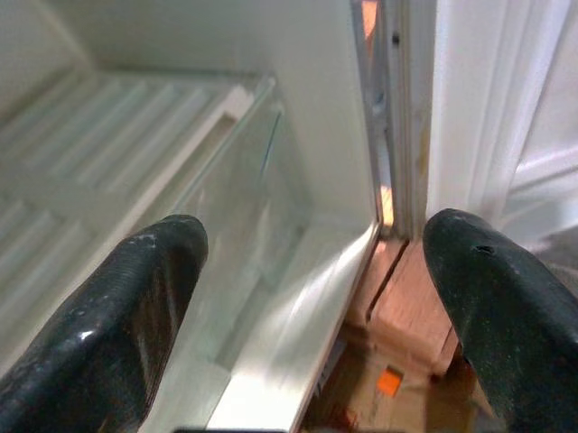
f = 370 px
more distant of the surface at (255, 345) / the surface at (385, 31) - The surface at (255, 345).
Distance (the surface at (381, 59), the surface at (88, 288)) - 29.4 cm.
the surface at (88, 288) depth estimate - 6.2 cm.
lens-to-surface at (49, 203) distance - 25.4 cm.
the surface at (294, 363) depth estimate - 39.6 cm.
